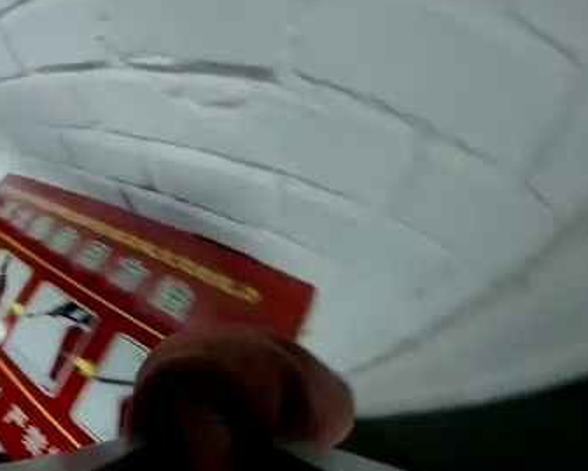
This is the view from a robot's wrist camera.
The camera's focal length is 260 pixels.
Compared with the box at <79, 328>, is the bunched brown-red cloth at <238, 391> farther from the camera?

No.

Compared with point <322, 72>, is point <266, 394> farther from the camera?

No.

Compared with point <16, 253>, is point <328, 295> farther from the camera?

Yes.

